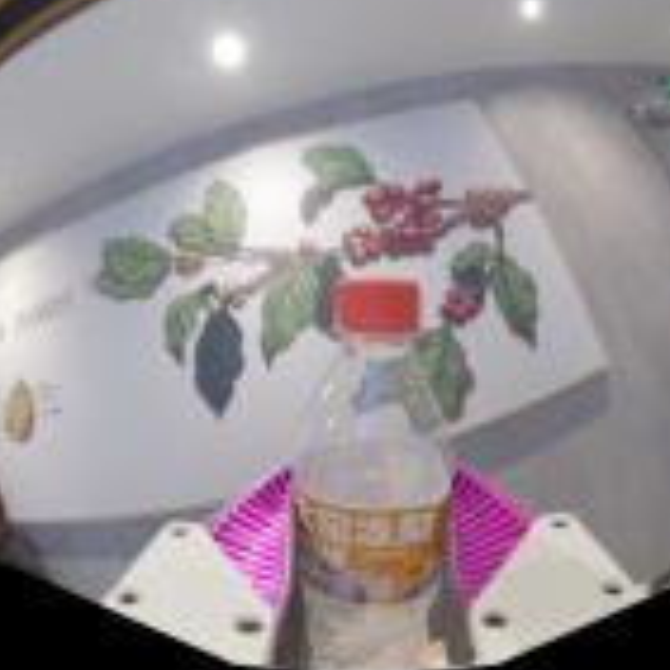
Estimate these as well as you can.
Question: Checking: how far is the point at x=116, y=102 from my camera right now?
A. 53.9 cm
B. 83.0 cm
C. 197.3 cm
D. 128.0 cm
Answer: D

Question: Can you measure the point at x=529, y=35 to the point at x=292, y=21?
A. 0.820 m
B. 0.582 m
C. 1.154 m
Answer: C

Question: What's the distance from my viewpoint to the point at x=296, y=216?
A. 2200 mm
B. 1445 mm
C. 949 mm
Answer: B

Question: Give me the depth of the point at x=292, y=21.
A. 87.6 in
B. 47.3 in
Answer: B

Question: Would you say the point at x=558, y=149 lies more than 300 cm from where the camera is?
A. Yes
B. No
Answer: B

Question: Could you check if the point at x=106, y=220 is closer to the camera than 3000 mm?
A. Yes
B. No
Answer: A

